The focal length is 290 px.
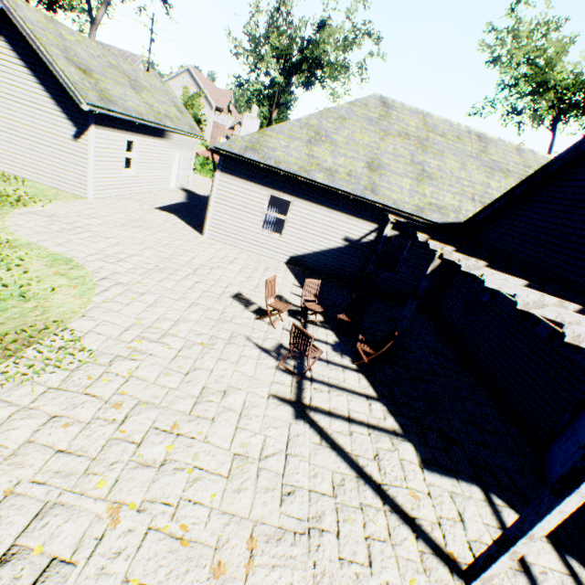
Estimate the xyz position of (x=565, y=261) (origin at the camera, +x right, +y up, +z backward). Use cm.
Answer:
(663, 74, -711)

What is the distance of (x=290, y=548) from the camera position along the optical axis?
3.31 metres

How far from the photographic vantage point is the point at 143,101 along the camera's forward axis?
14.3 m

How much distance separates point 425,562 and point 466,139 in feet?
52.7

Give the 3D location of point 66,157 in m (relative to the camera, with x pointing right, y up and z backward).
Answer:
(-8.77, 5.23, -11.34)

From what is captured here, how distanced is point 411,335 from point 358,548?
7147 millimetres

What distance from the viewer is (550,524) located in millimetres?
2949

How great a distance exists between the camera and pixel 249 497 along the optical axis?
12.0 ft

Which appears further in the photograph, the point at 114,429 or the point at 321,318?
the point at 321,318

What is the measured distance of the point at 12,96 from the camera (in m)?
10.7

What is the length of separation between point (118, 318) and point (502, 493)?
7.70m

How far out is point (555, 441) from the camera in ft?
19.8

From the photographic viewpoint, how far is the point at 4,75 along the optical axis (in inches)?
410

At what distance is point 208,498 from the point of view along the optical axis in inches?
138

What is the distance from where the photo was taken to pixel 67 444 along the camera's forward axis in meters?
3.56

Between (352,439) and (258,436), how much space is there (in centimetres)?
166

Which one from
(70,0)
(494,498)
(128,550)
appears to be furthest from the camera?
(70,0)

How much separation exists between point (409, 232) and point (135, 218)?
10192mm

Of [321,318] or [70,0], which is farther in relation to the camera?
[70,0]

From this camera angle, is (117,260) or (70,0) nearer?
(117,260)

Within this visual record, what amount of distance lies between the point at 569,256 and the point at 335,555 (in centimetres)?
817

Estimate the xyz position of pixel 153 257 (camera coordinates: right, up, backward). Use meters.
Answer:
(-4.26, 1.08, -8.94)

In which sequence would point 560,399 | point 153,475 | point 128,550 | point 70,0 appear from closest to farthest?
point 128,550
point 153,475
point 560,399
point 70,0
